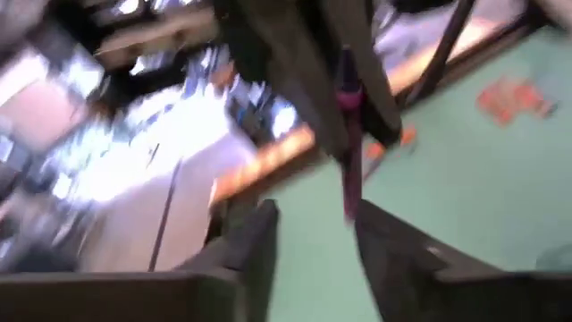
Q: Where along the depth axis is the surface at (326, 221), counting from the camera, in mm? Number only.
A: 474
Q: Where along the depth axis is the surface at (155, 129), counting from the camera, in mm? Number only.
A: 3564
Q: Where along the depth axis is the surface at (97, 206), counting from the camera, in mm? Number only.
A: 3478
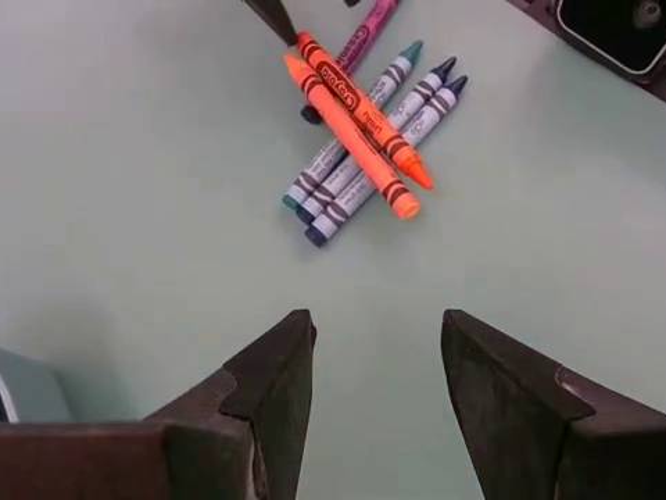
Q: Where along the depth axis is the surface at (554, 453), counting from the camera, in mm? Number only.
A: 60
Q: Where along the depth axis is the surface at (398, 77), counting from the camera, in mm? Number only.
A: 194
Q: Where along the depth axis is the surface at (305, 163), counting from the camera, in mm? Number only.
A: 193
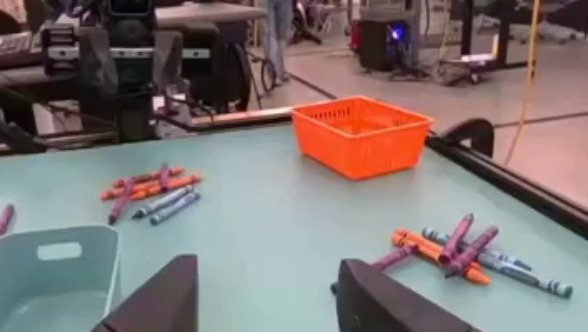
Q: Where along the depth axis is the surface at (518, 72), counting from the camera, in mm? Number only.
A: 4939
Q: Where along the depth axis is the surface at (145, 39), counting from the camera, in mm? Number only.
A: 562
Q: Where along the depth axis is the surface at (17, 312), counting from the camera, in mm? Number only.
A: 378
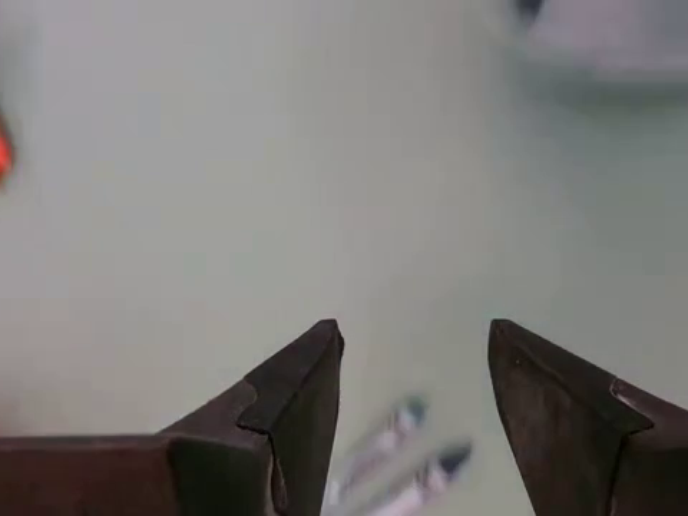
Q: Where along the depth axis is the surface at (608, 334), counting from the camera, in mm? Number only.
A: 161
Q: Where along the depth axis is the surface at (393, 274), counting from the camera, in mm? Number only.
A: 184
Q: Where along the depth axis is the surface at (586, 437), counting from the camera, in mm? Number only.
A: 63
